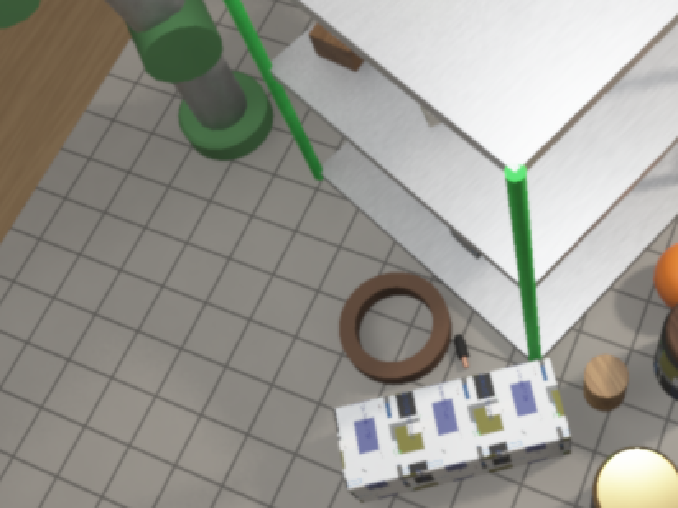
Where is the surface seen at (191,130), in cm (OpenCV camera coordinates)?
(-15.7, -13.3, 106.9)

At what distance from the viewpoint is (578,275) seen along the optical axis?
0.934 meters

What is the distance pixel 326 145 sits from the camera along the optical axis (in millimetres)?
1068

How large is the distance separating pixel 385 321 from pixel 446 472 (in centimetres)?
17.8

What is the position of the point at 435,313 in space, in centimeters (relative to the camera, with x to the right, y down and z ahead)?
(9.3, 5.7, 93.9)

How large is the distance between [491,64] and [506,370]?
13.57 inches

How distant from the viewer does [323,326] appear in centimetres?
98.5

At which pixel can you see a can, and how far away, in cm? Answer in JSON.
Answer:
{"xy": [637, 500], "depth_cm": 75.0}

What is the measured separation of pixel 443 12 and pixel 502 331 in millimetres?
399

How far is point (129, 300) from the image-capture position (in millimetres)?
1044

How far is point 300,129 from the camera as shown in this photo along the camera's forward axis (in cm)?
95.9

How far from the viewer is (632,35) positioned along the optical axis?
58.0 centimetres

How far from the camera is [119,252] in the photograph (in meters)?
1.069

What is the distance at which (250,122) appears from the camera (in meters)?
1.058

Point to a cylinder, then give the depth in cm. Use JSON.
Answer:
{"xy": [606, 382], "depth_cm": 84.8}
